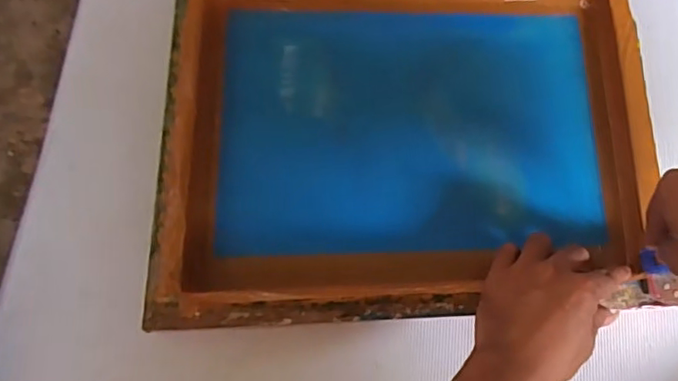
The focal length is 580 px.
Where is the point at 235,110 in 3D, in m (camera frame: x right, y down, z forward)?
(-0.094, -0.076, 0.566)

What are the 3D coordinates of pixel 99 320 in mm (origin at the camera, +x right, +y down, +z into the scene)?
(-195, 108, 522)

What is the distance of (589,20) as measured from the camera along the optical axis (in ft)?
1.856

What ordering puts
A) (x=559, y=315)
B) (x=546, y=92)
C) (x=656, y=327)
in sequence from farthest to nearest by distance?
(x=546, y=92) → (x=656, y=327) → (x=559, y=315)

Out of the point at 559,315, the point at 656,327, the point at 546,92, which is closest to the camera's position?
the point at 559,315

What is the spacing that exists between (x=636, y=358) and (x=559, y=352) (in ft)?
0.477

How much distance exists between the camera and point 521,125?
54.7cm

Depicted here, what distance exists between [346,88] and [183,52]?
15.1 cm

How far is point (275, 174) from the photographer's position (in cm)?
55.1

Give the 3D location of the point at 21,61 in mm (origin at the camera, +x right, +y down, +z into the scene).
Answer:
(-314, -131, 634)

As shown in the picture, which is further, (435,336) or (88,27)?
(88,27)

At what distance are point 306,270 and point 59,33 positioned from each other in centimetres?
35.7

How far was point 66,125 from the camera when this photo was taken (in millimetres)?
576

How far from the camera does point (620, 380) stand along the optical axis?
0.493 m

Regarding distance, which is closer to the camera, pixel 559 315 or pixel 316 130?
pixel 559 315

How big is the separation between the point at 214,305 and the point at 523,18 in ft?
1.361

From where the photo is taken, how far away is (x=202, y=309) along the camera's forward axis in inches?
19.44

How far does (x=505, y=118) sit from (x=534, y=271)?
177mm

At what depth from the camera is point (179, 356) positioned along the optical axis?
517 mm

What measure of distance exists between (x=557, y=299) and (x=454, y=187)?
6.57 inches

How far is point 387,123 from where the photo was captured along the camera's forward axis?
56.2cm

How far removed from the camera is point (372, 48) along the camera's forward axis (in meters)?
0.582
